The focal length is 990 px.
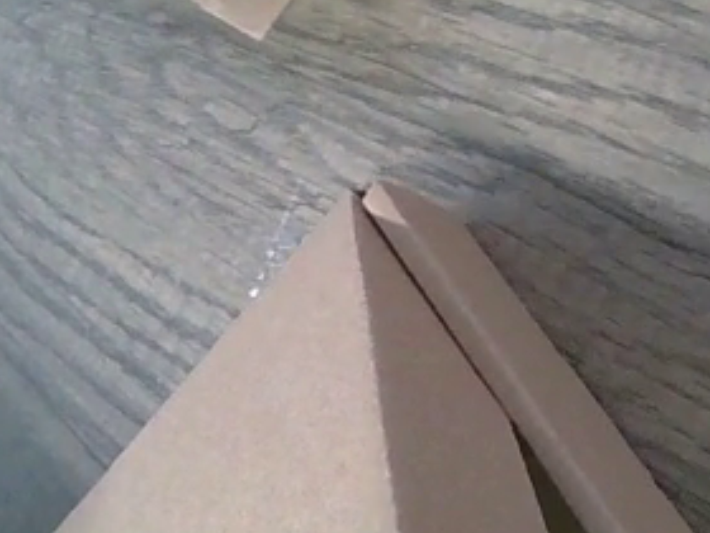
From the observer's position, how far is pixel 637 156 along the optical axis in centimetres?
19.5

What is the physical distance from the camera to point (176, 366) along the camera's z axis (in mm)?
272

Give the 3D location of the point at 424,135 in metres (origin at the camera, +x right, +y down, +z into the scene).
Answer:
(0.016, -0.030, 0.230)

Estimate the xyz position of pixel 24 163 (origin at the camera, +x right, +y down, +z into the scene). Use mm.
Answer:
(-111, -34, 337)

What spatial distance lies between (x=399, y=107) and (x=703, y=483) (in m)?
0.111

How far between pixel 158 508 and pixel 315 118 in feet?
0.346

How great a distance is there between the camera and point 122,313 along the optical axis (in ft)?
0.951

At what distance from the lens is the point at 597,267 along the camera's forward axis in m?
0.196

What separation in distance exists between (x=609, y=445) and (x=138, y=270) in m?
0.161

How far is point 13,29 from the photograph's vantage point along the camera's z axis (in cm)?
35.6

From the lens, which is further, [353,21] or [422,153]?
[353,21]

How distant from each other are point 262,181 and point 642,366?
11.7 centimetres

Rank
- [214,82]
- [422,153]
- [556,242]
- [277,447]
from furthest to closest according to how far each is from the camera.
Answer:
[214,82] > [422,153] > [556,242] > [277,447]

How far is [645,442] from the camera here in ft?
0.602

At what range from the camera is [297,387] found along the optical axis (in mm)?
178

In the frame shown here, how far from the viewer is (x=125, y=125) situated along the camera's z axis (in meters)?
0.304

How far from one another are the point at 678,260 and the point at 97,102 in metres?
0.200

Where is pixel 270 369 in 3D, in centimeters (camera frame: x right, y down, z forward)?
(-1.6, 2.0, 19.0)

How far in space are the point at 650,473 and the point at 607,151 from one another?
0.065 metres

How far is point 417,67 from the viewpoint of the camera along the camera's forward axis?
0.771 feet

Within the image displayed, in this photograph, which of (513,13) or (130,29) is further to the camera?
(130,29)

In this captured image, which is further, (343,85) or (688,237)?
(343,85)

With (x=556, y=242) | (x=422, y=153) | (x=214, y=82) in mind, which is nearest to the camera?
(x=556, y=242)
